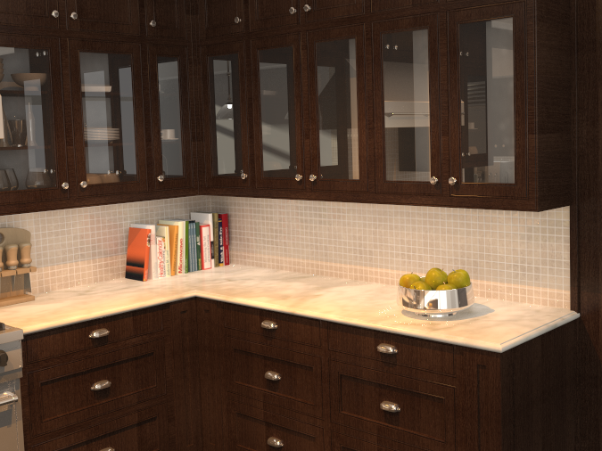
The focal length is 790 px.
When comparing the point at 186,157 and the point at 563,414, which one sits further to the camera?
the point at 186,157

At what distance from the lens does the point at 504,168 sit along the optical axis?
298 centimetres

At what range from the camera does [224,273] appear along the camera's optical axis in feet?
14.2

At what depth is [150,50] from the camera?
13.1 feet

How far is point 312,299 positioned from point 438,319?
683 millimetres

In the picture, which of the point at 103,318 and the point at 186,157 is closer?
the point at 103,318

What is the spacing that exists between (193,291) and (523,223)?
5.30 feet

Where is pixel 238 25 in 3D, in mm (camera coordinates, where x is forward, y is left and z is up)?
(3928, 312, 1002)

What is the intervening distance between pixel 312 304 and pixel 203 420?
3.10 feet

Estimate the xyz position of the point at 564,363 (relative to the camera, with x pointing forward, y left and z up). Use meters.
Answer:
(3.10, -1.05, -0.55)

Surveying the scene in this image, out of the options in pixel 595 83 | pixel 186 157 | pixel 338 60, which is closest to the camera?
pixel 595 83

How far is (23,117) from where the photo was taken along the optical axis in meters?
3.55

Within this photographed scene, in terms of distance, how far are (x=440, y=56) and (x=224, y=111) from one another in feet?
4.46

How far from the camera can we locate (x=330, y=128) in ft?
11.7

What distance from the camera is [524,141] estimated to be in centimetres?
290

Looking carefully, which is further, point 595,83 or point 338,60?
point 338,60

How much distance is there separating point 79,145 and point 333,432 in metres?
1.76

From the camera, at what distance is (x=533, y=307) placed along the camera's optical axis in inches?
127

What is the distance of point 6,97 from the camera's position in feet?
11.4

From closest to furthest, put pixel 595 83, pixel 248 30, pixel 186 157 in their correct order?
pixel 595 83
pixel 248 30
pixel 186 157

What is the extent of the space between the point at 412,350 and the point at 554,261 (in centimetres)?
72

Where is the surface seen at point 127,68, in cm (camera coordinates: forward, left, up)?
(391, 85, 78)

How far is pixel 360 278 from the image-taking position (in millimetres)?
3943
